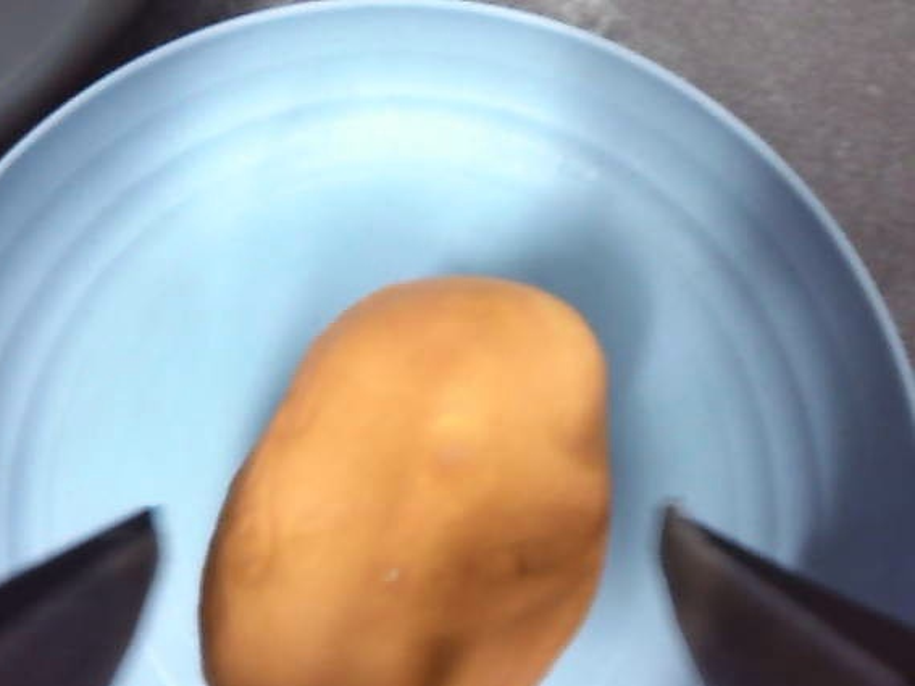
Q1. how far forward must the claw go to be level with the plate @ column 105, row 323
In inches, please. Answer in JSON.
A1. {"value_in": 1.5}

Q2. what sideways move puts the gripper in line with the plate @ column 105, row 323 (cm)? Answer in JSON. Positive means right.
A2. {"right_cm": -6.7}

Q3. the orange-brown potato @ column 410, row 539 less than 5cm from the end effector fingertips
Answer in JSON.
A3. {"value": true}

